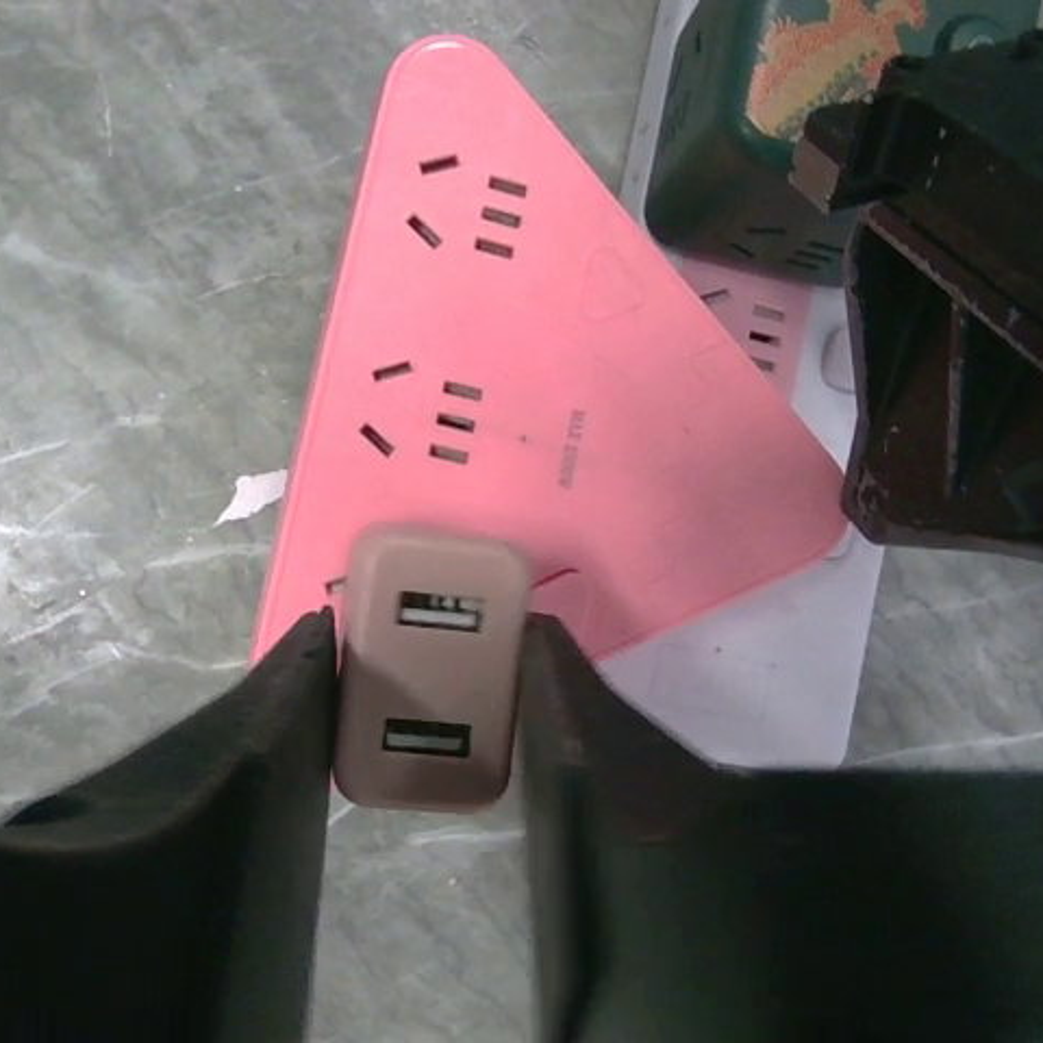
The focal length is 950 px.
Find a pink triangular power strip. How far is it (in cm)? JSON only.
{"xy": [548, 413], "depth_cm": 18.9}
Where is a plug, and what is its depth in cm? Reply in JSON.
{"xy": [440, 587], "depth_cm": 13.5}
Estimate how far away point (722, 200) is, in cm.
19.2
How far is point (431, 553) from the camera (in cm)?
13.6
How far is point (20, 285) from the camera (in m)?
0.24
